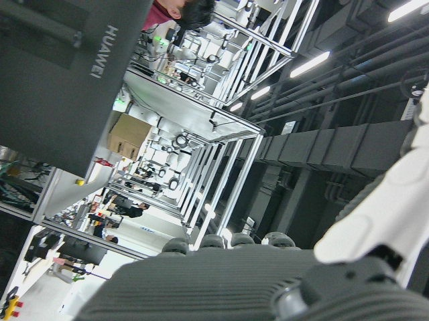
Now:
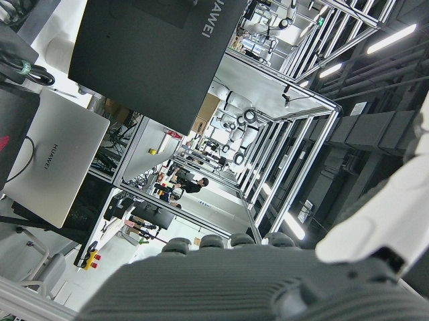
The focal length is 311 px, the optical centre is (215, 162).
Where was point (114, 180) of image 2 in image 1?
[35, 217]
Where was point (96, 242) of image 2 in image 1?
[17, 287]
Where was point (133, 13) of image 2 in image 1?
[15, 53]
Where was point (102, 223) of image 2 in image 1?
[23, 266]
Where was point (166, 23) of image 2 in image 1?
[53, 64]
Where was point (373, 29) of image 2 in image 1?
[287, 58]
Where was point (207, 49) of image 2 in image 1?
[98, 89]
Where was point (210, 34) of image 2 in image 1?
[101, 74]
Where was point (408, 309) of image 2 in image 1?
on the gripper
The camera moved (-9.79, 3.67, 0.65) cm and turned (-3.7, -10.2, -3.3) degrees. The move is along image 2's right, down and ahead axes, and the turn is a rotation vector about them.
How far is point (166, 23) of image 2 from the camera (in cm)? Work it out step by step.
In image 1: (53, 64)
Lens distortion: small
Corrected for the turn = (53, 64) rotated by (3.7, 10.2, 3.3) degrees = (121, 42)
Shift in x = 121 - 166 = -45 px
Pixels from centre = 121 - 215 = -94 px
Depth = (focal length * move right - pixels from centre * move ahead) / shift = (311 * (-9.79) - (-94) * 0.65) / (-45) = (-3044.69 - (-61.1)) / (-45) = -2983.59 / (-45) = 66.3 cm
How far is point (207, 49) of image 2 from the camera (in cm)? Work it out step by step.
In image 1: (98, 89)
Lens distortion: small
Corrected for the turn = (98, 89) rotated by (3.7, 10.2, 3.3) degrees = (161, 67)
Shift in x = 161 - 207 = -46 px
Pixels from centre = 161 - 215 = -54 px
Depth = (focal length * move right - pixels from centre * move ahead) / shift = (311 * (-9.79) - (-54) * 0.65) / (-46) = (-3044.69 - (-35.1)) / (-46) = -3009.59 / (-46) = 65.4 cm
